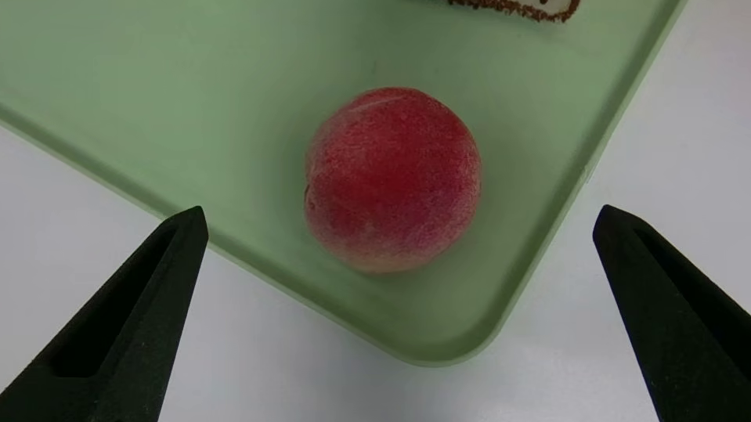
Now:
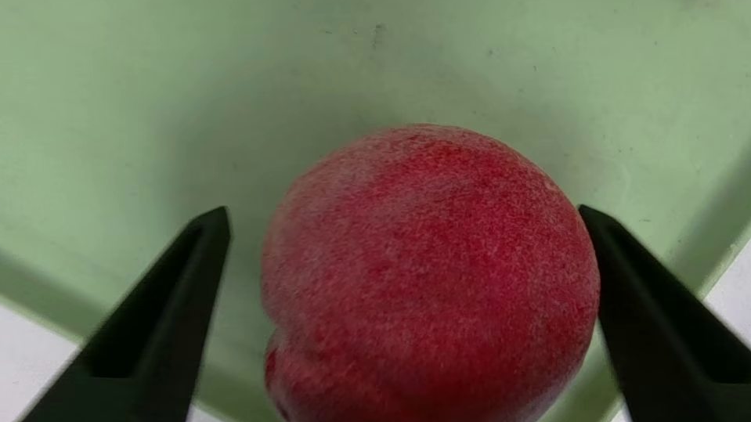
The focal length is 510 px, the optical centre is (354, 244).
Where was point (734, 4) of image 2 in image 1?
[572, 36]
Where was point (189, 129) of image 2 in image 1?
[272, 122]
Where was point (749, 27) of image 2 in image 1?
[584, 48]
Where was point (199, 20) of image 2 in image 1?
[280, 65]
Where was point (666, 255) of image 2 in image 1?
[556, 182]
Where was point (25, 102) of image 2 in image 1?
[185, 112]
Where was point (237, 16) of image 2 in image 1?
[300, 62]
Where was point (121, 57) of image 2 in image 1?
[238, 86]
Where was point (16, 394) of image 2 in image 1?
hidden
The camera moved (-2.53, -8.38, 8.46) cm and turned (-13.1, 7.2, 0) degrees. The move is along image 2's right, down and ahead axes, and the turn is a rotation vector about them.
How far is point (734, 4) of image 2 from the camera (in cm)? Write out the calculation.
Same point in image 1: (572, 36)
Lens distortion: small
With the camera's turn undone = (572, 36) rotated by (13.1, -7.2, 0) degrees = (522, -102)
Disparity in x = 522 - 734 = -212 px
Pixels from centre = 522 - 354 = 168 px
Depth = (focal length * move right - pixels from centre * move ahead) / disparity = (510 * (-2.53) - 168 * 8.46) / (-212) = (-1290.3 - 1421.28) / (-212) = -2711.58 / (-212) = 12.8 cm
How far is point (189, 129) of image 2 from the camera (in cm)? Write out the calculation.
Same point in image 1: (272, 122)
Lens distortion: small
With the camera's turn undone = (272, 122) rotated by (13.1, -7.2, 0) degrees = (194, -17)
Disparity in y = -17 - 129 = -146 px
Pixels from centre = -17 - 244 = -261 px
Depth = (focal length * move down - pixels from centre * move ahead) / disparity = (510 * (-8.38) - (-261) * 8.46) / (-146) = (-4273.8 - (-2208.06)) / (-146) = -2065.74 / (-146) = 14.1 cm
